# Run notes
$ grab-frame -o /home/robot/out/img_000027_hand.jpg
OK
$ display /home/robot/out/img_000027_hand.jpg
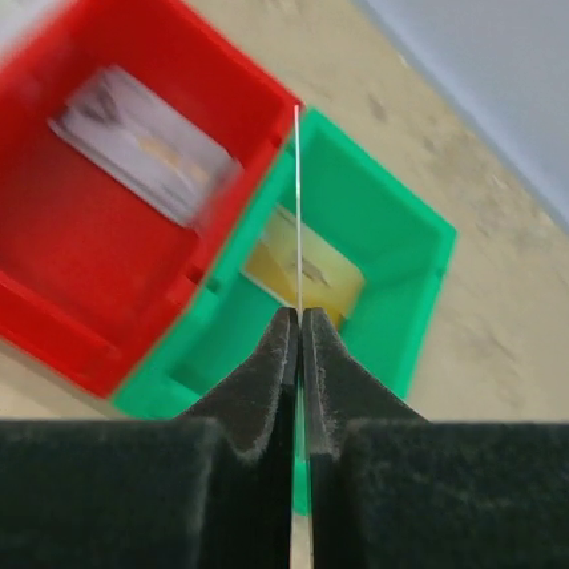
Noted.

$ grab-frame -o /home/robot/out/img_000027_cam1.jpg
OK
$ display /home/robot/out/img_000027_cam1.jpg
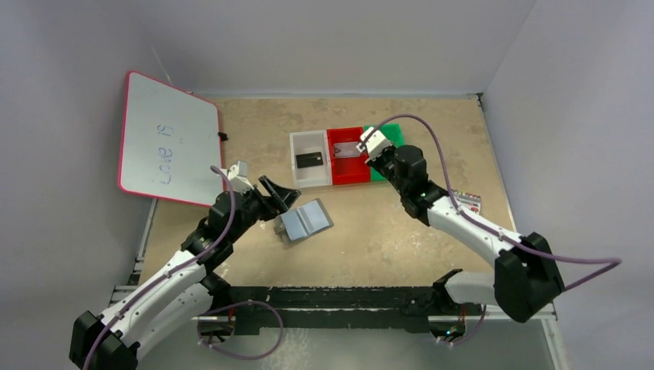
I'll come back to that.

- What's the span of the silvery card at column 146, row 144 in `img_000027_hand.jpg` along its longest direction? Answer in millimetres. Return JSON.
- {"result_mm": 93}
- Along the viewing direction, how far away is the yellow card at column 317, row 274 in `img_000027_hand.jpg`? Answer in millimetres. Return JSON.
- {"result_mm": 375}
